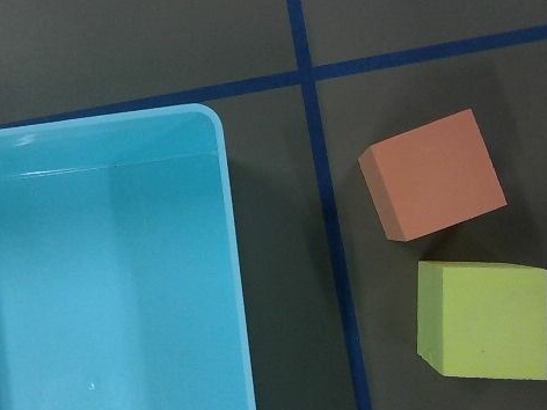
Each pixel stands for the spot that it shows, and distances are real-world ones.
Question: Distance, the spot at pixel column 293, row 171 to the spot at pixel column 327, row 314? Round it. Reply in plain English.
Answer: In the real scene, the spot at pixel column 293, row 171 and the spot at pixel column 327, row 314 are separated by 0.11 meters, point to point.

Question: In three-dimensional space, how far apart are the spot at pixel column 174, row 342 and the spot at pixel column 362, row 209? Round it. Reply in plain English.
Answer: The spot at pixel column 362, row 209 lies at a distance from the spot at pixel column 174, row 342 of about 0.17 meters.

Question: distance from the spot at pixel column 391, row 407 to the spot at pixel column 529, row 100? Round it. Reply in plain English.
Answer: A string stretched from the spot at pixel column 391, row 407 to the spot at pixel column 529, row 100 would measure 0.24 meters.

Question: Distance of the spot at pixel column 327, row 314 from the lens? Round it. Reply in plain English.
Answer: The range from the camera to the spot at pixel column 327, row 314 is 0.39 meters.

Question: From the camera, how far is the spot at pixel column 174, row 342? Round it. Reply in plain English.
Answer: Judging by eye, the spot at pixel column 174, row 342 is 0.39 meters from the camera.

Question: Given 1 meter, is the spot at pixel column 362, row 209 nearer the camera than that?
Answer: Yep.

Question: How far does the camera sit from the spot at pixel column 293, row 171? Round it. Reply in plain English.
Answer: Relative to the camera, the spot at pixel column 293, row 171 sits at a depth of 0.39 meters.

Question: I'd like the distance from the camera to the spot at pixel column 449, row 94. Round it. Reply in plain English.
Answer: The spot at pixel column 449, row 94 has a depth from the camera of 0.39 meters.

